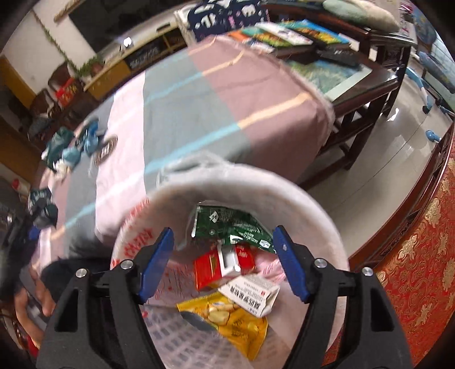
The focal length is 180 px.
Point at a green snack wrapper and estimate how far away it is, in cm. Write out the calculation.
Position in the image: (231, 226)
Opposite edges: (233, 243), (240, 210)
Apparent size = √((240 - 233)² + (243 - 210)²) = 34 px
True size ≈ 4.7 cm
Depth = focal length × true size / apparent size = 180 × 4.7 / 34 = 24.9 cm
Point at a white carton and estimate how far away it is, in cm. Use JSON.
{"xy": [255, 293], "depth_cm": 19.4}
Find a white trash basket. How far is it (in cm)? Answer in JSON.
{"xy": [198, 178], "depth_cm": 20.4}
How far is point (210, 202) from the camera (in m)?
0.23
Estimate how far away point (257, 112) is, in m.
0.24
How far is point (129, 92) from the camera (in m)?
0.43
